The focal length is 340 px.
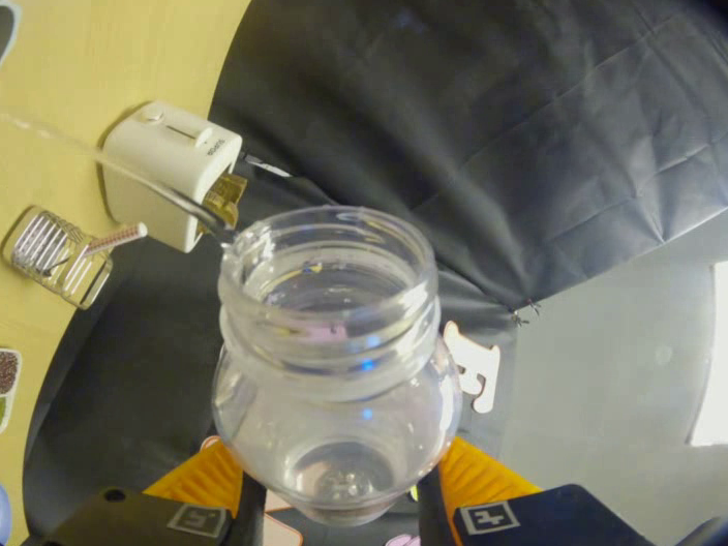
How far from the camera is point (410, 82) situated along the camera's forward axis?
559 mm

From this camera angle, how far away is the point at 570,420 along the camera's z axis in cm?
104.3

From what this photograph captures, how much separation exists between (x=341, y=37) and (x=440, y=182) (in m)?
0.460

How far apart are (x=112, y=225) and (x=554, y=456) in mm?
1587

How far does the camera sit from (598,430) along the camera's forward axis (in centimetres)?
95.1

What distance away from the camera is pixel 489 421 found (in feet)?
3.390

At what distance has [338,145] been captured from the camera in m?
0.773

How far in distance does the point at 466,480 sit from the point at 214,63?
68.9 cm

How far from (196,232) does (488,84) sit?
0.589m

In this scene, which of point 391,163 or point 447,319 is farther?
point 447,319

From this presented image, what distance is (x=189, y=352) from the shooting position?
0.641 metres

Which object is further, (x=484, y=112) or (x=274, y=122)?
(x=274, y=122)

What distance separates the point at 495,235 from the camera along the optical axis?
929 millimetres

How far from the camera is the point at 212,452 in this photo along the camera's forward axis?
99mm

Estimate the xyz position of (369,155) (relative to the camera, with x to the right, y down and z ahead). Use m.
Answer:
(0.016, -0.327, 0.781)

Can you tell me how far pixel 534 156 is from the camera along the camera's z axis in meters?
0.633

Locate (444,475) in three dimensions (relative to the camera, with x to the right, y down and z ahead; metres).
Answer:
(0.027, 0.075, 0.090)

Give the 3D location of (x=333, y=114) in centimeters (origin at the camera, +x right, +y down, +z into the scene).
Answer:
(-6.3, -40.9, 68.4)

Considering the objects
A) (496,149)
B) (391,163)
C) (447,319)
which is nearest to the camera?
(496,149)

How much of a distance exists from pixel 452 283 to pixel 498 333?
1.035 ft

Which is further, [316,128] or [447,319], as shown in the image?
[447,319]

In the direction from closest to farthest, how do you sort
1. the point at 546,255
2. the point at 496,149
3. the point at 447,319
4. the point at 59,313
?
the point at 59,313 < the point at 496,149 < the point at 546,255 < the point at 447,319

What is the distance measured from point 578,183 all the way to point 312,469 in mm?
825
